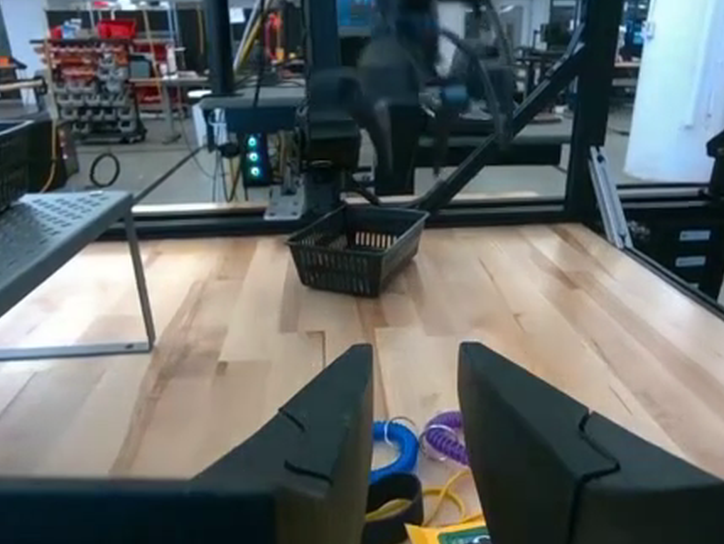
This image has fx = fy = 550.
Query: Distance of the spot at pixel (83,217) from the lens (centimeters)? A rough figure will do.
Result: Approximately 36 cm.
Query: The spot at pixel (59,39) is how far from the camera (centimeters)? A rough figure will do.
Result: Somewhere near 405 cm.
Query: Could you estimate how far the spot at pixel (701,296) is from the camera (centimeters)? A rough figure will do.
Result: Looks like 54 cm.
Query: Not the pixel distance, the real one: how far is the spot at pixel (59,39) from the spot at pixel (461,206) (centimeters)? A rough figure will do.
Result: My estimate is 435 cm.
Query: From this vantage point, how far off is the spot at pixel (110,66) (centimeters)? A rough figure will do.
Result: Estimated at 416 cm.
